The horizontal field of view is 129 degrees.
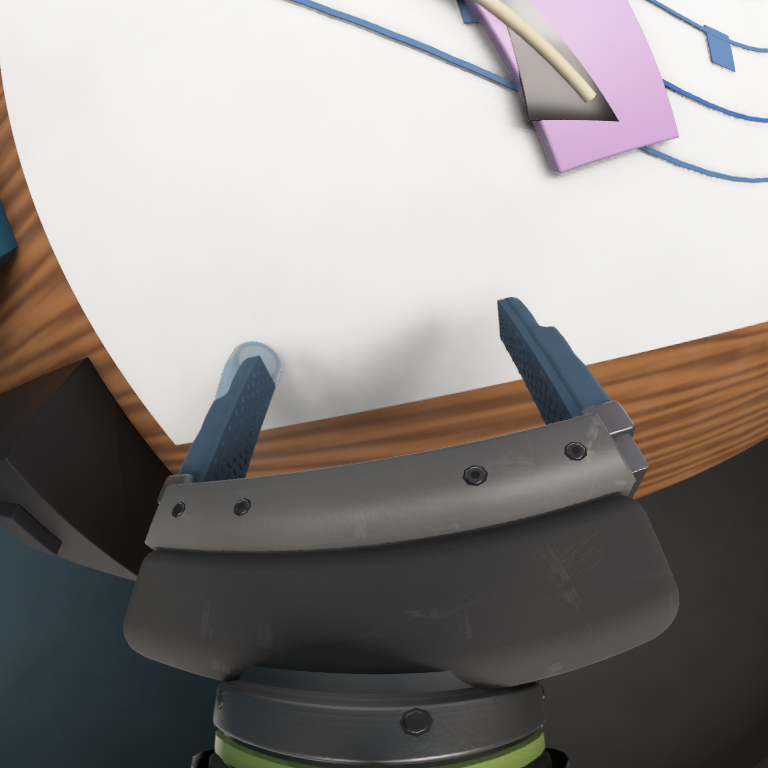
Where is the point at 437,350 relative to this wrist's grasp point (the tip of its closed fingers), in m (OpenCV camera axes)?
(0.037, -0.003, 0.061)

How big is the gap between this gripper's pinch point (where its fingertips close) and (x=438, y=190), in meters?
0.086

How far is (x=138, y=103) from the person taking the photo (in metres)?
0.108

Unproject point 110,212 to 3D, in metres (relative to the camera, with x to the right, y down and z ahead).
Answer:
(-0.170, -0.106, 0.145)

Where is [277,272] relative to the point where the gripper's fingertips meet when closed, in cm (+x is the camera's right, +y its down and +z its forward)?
(-5.8, -4.5, 2.7)

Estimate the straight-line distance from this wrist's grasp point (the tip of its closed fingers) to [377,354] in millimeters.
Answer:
62

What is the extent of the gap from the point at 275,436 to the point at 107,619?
108.0 centimetres

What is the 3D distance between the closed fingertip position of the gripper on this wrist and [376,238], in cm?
6.2

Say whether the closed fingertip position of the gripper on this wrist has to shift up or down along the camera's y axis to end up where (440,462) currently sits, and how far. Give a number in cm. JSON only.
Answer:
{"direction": "down", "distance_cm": 3.3}

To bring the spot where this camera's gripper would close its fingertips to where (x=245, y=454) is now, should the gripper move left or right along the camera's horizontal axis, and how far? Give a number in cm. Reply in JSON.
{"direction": "left", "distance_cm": 5.2}

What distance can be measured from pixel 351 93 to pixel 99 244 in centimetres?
18.1

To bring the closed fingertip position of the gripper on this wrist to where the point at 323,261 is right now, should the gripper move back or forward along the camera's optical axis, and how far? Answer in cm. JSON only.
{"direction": "forward", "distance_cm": 2.4}

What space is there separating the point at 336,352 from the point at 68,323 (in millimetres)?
235

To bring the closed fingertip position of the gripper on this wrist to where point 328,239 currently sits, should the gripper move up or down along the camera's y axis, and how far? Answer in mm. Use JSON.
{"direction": "up", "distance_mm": 59}

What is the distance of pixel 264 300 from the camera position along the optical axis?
0.191 metres

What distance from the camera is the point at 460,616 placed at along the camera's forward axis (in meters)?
0.041

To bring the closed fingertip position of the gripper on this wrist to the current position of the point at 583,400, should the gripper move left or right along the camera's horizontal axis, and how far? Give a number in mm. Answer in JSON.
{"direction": "right", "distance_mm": 57}

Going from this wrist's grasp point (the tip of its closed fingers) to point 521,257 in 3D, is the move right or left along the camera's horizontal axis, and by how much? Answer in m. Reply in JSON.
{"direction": "right", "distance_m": 0.081}

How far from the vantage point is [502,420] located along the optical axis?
262 millimetres

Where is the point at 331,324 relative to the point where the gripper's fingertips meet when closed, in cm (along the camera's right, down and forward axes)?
(-2.9, -1.8, 4.9)
